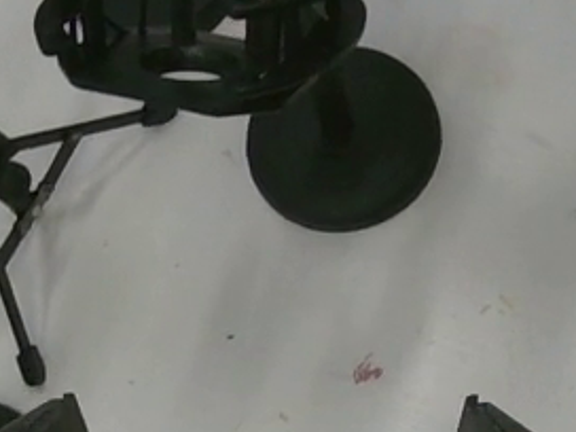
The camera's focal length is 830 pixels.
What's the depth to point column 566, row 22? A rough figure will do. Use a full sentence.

The camera is separated from point column 566, row 22 by 48 cm.

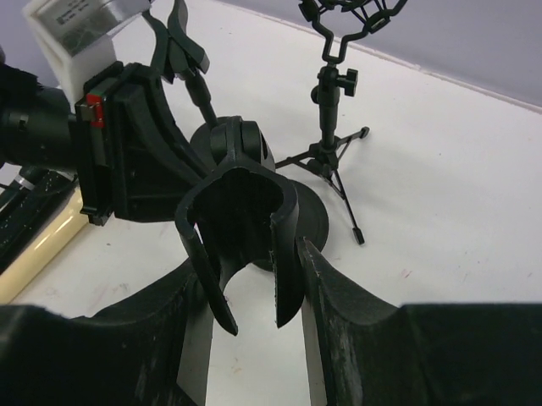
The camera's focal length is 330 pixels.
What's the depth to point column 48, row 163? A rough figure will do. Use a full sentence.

The camera is separated from point column 48, row 163 by 23 cm.

